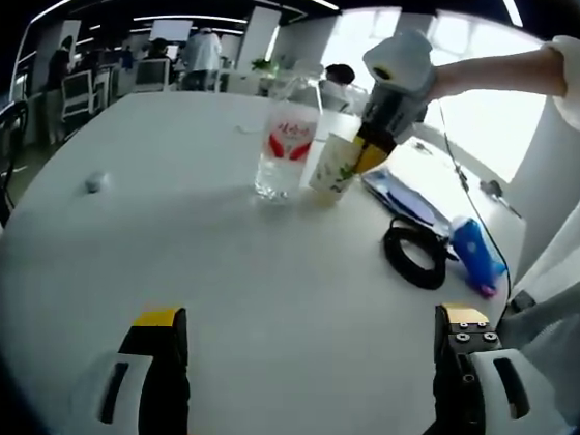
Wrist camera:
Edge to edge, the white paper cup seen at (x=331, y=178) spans 52 millimeters.
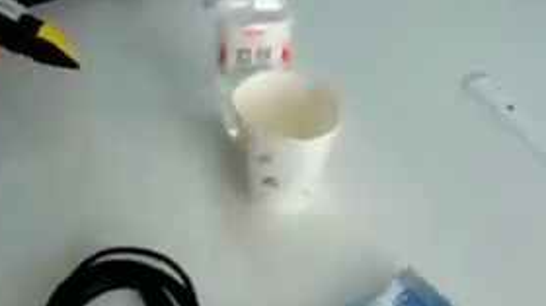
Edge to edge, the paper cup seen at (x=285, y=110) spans 59 millimeters.
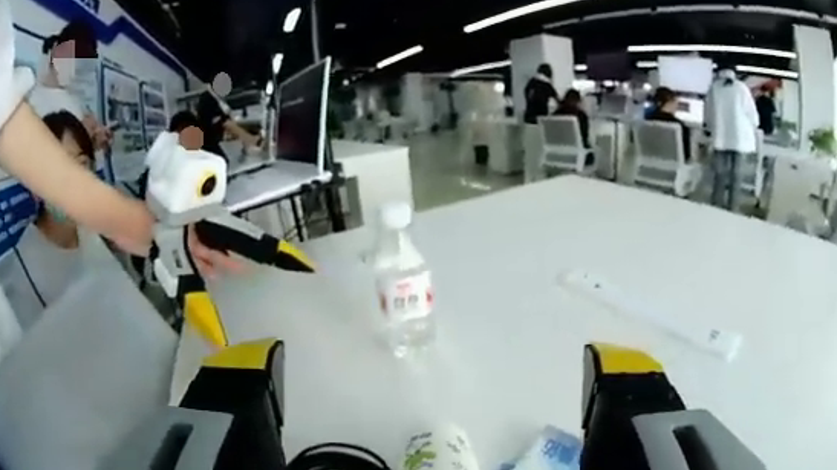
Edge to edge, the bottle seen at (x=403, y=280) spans 52 millimeters.
